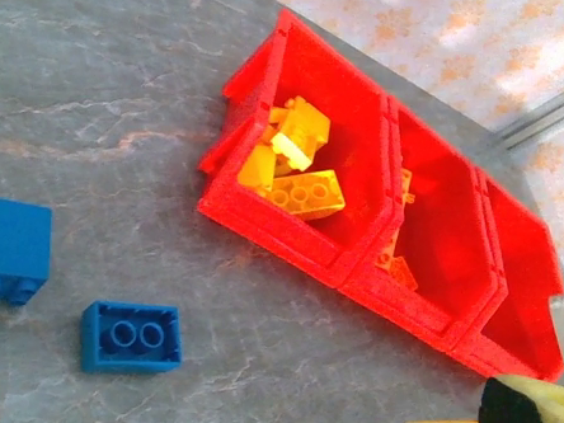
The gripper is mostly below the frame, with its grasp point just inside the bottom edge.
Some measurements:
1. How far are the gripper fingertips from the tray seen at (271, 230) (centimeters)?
24.1 cm.
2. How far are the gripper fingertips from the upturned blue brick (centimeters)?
17.3 cm.
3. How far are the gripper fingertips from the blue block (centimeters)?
17.0 cm.
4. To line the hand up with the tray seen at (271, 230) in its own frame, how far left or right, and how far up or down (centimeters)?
Right: 2.5 cm, then down: 8.0 cm.
